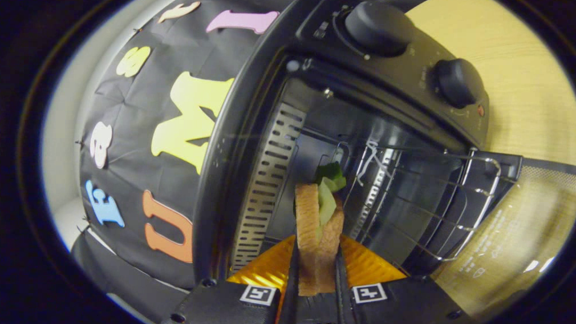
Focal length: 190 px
Operator: Range to the sandwich at column 318, row 235?
Robot: ~0.110 meters
Operator: What is the depth value of pixel column 179, row 166?
Robot: ~0.602 meters
Operator: Pixel column 321, row 289 vs pixel column 173, row 155: is the first one farther from the camera?
Robot: no
Operator: What's the distance to pixel column 457, row 106 from the camera position?
Robot: ~0.071 meters
